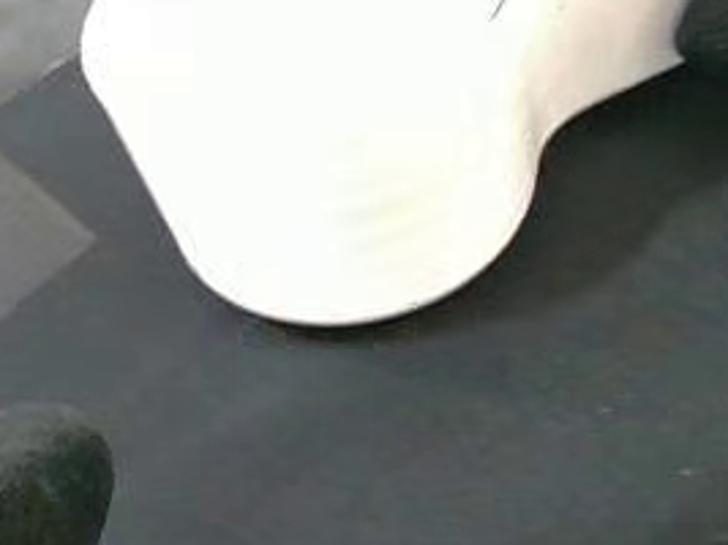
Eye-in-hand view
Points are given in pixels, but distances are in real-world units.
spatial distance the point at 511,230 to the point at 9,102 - 10.3 cm
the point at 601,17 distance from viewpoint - 17.8 cm
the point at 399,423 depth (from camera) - 17.2 cm
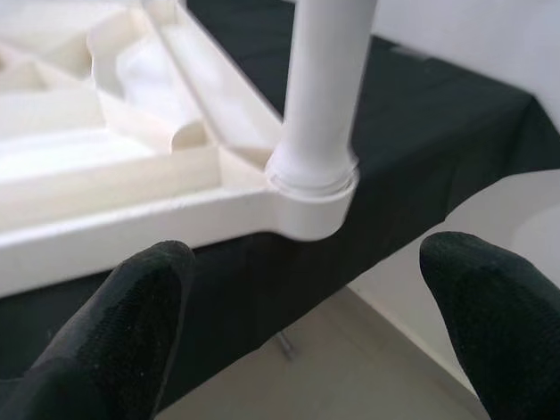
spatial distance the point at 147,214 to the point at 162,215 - 0.8 cm
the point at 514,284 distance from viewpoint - 6.9 cm
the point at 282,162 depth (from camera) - 22.2 cm
